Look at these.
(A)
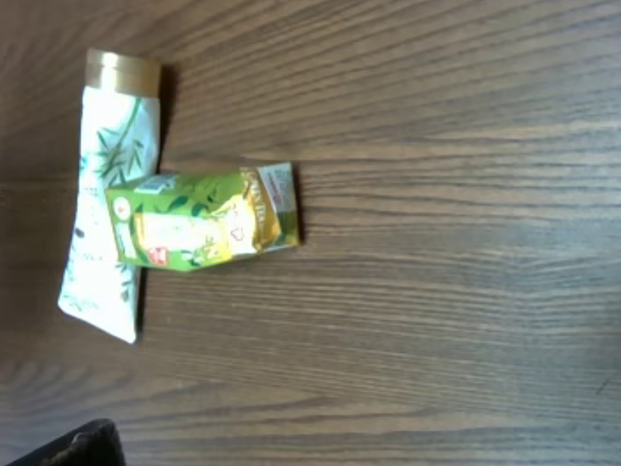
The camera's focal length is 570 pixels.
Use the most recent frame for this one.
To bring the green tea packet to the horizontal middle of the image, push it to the right.
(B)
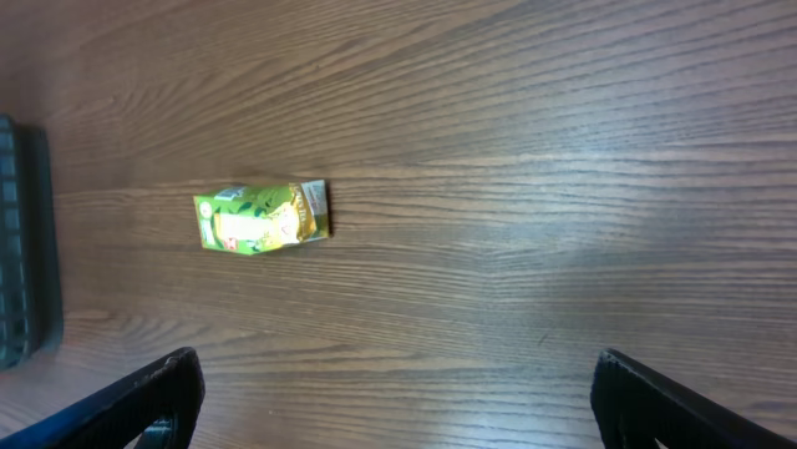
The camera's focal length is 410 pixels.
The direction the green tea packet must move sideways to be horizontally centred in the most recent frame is right.
